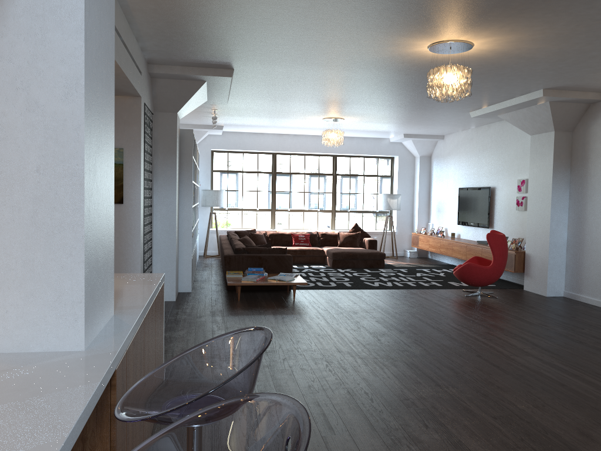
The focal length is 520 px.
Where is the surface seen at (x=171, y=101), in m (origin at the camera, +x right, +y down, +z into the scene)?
(-1.69, -1.62, 6.82)

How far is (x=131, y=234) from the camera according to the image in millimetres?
5726

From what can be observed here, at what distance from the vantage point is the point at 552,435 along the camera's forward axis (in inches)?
128

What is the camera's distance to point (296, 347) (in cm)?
504

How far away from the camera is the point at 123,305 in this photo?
2.74 meters

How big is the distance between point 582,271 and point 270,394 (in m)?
7.79

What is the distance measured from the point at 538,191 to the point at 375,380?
5505 mm

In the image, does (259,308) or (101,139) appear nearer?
(101,139)

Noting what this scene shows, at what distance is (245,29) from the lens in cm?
483

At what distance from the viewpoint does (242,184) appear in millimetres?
12972

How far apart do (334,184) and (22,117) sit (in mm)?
11629

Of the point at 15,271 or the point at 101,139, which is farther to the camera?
the point at 101,139

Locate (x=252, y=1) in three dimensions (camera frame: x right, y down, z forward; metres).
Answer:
(-0.38, -1.78, 4.13)

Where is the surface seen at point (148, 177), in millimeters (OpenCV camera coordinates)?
(-1841, -585, 6292)

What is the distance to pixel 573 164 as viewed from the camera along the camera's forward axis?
26.0 ft

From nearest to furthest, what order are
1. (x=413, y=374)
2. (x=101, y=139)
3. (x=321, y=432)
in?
(x=101, y=139) → (x=321, y=432) → (x=413, y=374)

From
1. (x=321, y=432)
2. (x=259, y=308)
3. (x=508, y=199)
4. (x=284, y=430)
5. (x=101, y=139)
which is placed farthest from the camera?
(x=508, y=199)

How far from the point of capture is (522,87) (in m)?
7.02

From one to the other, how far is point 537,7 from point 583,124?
169 inches

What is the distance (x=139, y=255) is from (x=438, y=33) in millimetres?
3829

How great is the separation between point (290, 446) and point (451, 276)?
754 centimetres

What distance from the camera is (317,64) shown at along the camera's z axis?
6.05 meters

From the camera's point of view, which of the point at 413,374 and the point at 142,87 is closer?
the point at 413,374
